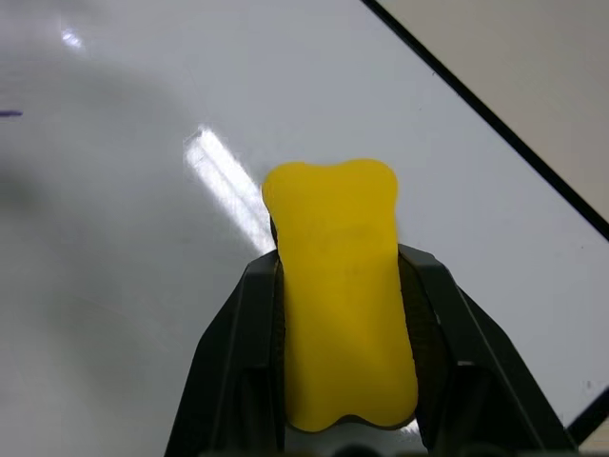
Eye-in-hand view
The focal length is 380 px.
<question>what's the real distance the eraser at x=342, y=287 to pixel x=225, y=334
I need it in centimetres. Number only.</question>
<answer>3.0</answer>
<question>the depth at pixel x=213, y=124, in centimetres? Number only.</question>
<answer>13.0</answer>
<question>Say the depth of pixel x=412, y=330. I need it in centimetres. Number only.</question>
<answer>7.8</answer>
